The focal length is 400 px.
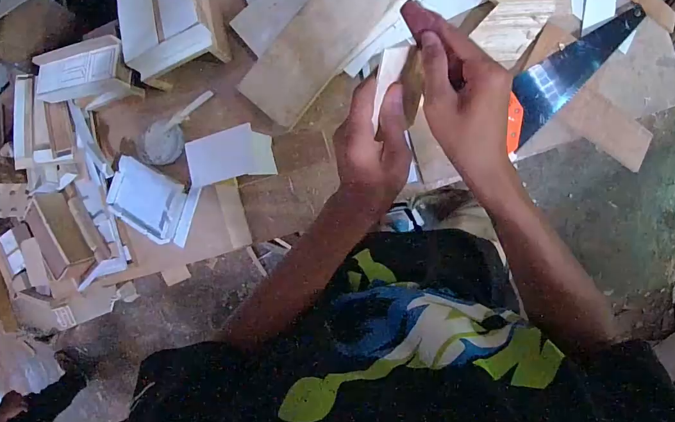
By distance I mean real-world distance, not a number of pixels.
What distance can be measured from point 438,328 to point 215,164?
1.284 feet

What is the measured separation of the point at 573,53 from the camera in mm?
579

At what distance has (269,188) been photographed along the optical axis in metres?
0.689

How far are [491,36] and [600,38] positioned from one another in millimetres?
238

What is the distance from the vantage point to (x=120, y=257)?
2.271ft

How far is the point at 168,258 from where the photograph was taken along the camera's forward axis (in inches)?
28.08

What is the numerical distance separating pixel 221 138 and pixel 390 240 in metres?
0.283

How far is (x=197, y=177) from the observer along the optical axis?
56.3 cm

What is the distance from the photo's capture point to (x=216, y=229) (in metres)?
0.690

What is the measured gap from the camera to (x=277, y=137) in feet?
2.179

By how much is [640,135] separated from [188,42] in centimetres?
82.2

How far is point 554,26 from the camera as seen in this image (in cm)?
57.3

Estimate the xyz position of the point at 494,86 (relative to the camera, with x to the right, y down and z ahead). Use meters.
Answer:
(0.117, -0.092, 0.269)

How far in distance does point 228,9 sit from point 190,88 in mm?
162

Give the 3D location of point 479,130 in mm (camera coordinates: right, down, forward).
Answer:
(106, -60, 277)

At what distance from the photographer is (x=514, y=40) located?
583 millimetres

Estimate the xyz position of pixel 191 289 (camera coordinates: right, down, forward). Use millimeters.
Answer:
(-584, 323, 1478)
